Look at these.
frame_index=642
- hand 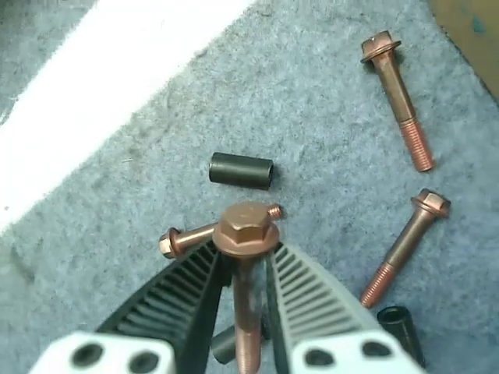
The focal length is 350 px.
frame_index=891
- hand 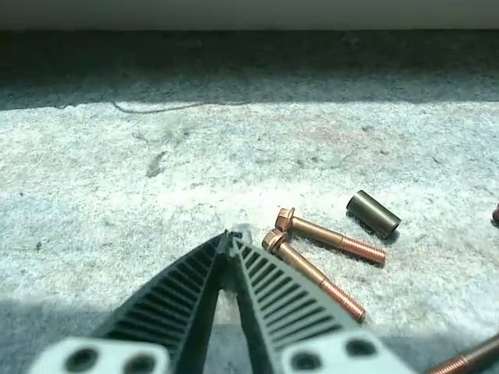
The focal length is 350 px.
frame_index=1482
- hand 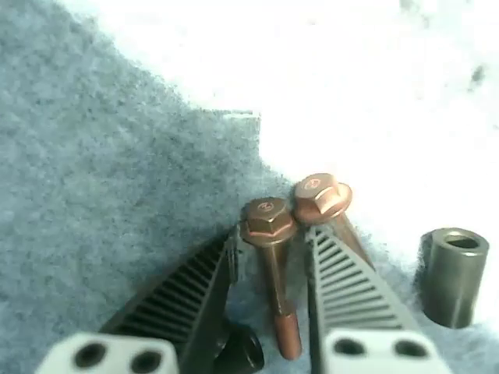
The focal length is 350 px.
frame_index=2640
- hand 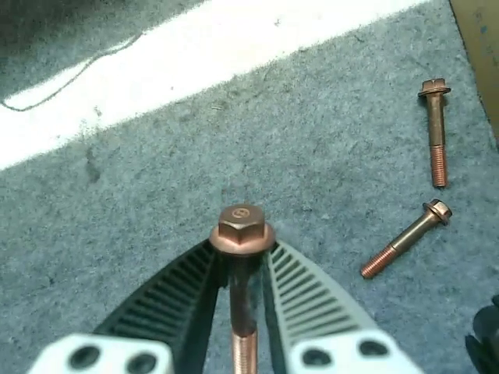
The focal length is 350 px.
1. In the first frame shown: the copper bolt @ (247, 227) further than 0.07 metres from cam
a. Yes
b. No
a. Yes
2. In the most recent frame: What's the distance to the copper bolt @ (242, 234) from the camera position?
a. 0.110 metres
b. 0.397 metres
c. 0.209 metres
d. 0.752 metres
a. 0.110 metres
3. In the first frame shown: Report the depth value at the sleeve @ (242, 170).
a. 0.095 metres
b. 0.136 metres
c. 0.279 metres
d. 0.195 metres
d. 0.195 metres
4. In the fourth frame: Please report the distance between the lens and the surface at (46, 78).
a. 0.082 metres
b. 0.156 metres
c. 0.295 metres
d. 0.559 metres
c. 0.295 metres
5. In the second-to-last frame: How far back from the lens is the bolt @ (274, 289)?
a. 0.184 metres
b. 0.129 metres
b. 0.129 metres
